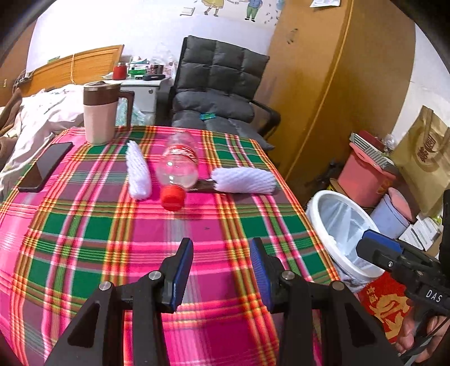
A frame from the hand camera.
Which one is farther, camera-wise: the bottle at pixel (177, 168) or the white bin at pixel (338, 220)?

Of the two, the bottle at pixel (177, 168) and the white bin at pixel (338, 220), the farther is the white bin.

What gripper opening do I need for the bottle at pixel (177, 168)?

Side to side, the width of the bottle at pixel (177, 168) is about 5.9 centimeters.

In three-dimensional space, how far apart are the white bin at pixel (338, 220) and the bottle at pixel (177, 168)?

The actual distance between the white bin at pixel (338, 220) and the bottle at pixel (177, 168) is close to 42.4 centimeters.

